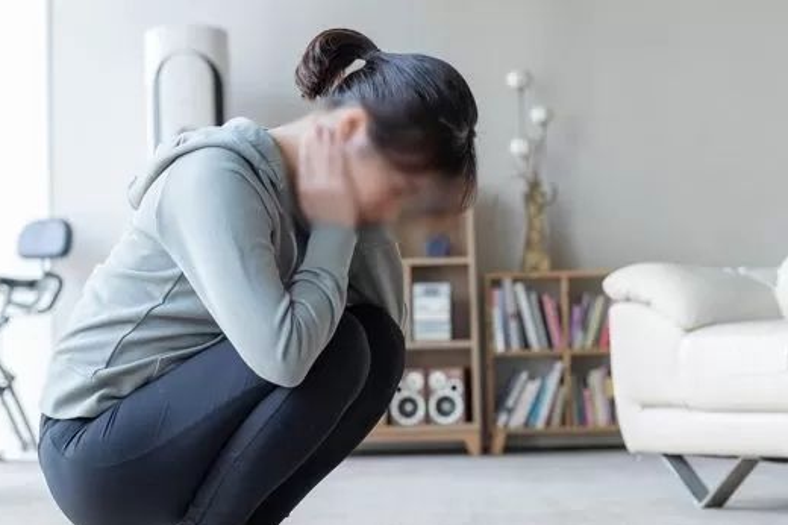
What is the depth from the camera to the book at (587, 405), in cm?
524.2
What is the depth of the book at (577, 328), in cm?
525.4
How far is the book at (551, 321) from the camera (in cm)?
525.8
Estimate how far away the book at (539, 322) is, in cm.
526.6
